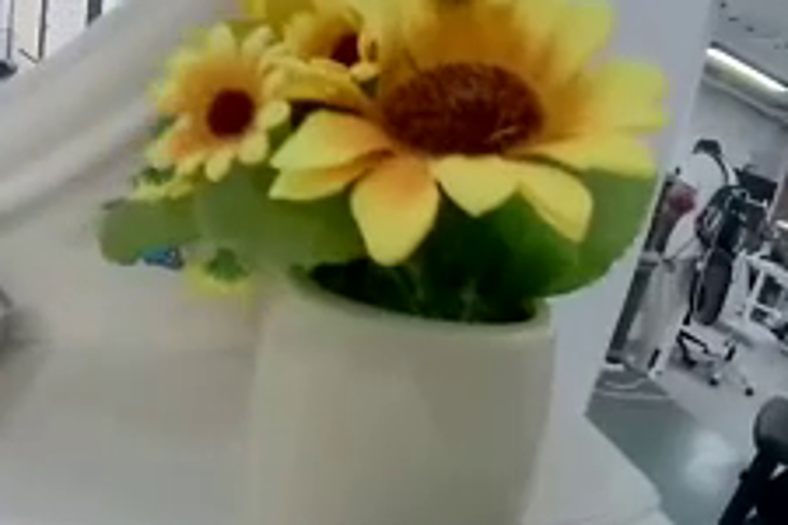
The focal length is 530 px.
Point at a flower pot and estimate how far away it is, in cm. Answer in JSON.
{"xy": [394, 435], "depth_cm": 14.0}
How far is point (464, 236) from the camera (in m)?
0.140
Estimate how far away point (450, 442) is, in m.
0.142
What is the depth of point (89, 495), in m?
0.159
